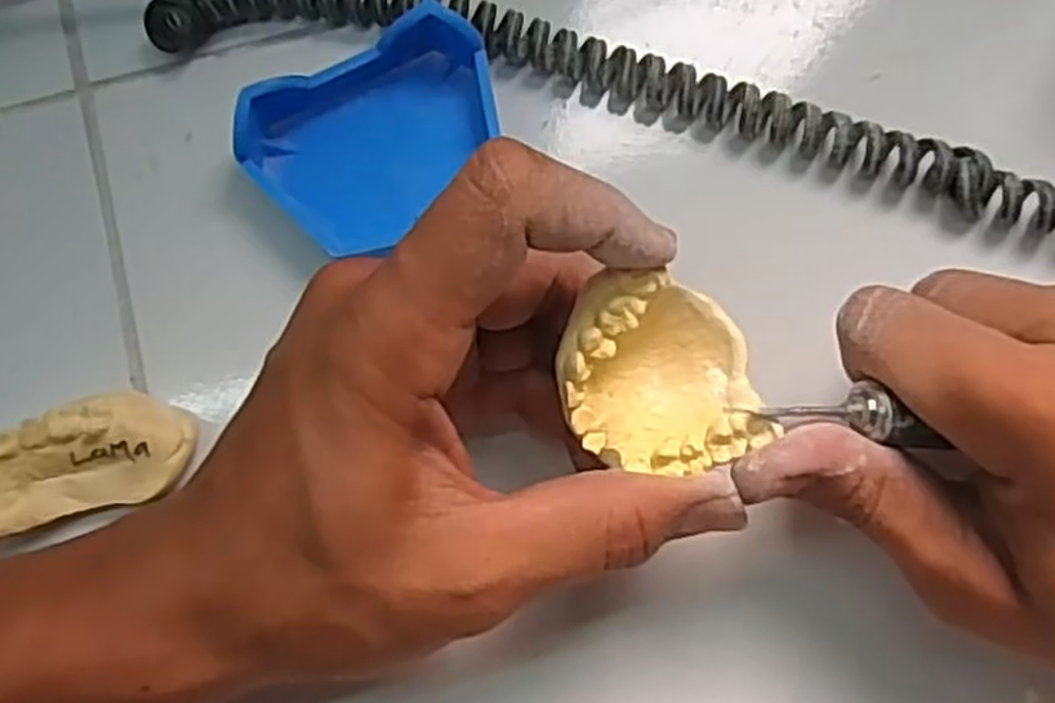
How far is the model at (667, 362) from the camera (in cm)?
22.7
